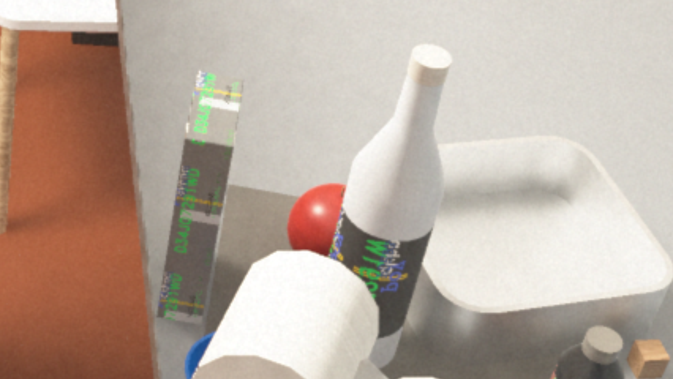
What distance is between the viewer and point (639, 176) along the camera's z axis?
5.338ft

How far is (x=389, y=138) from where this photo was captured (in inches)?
47.35

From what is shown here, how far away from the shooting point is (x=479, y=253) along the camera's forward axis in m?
1.473

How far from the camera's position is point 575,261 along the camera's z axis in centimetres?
149.1

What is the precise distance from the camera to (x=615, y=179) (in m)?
1.615

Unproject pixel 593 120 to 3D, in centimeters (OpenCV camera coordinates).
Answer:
(27.7, -7.4, 169.0)

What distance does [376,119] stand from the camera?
1616mm

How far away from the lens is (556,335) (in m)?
1.370

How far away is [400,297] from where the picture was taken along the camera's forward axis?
128.0 cm

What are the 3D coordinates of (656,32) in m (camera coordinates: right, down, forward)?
(0.379, -0.186, 1.860)

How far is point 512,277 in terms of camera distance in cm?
145.5

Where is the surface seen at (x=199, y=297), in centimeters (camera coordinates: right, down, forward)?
(-11.5, 9.1, 131.4)
